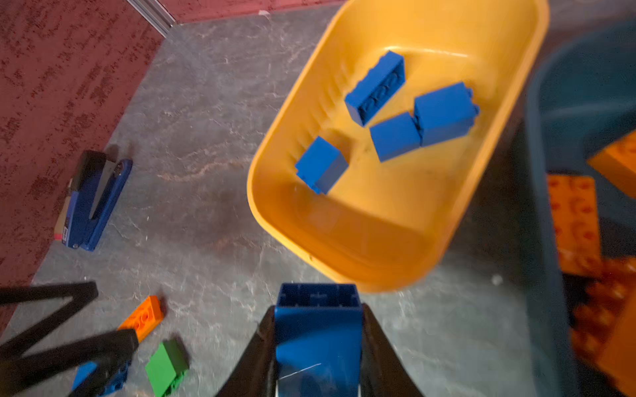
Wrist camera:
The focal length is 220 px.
What is the direct line distance between the blue brick at (321, 166) and the blue stapler at (89, 210)?
402 millimetres
Any idea how wide the blue brick at (321, 166) is?
42 millimetres
